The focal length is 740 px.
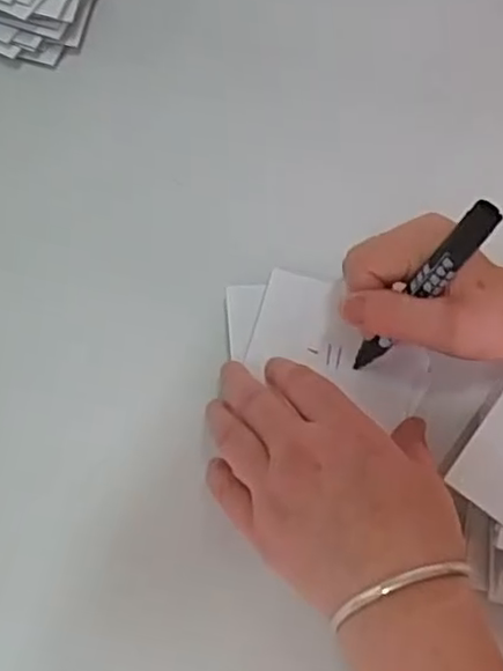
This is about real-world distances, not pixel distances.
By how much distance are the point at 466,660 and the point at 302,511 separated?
0.08m

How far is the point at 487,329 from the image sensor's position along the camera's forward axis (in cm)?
34.8

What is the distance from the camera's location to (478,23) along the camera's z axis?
55.7 centimetres

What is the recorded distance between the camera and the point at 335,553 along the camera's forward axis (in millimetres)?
303

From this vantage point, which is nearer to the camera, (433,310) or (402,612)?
(402,612)

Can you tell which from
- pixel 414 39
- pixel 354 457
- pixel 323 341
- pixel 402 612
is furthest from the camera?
pixel 414 39

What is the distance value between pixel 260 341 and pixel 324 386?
0.235 feet

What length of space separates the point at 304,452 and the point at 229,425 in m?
0.05

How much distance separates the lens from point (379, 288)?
35.2 centimetres

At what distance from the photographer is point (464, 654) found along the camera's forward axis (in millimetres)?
266

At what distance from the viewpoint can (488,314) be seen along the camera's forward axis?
1.133ft

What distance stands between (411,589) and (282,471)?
0.239ft

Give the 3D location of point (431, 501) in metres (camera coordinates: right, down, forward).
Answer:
(0.077, 0.070, 0.316)

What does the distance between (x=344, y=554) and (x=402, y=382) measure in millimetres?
122

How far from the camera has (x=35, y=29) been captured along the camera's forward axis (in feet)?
1.58

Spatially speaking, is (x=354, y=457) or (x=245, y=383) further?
(x=245, y=383)

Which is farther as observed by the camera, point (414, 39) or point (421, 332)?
point (414, 39)

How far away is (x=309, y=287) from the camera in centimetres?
41.7

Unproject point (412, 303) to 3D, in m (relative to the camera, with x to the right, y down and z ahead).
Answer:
(0.076, -0.015, 0.345)

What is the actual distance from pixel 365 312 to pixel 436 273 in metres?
0.04

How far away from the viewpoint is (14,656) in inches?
14.21

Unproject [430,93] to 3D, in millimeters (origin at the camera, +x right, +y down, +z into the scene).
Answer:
(137, -185, 546)

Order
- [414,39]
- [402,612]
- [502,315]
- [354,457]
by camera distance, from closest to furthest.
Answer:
[402,612], [354,457], [502,315], [414,39]
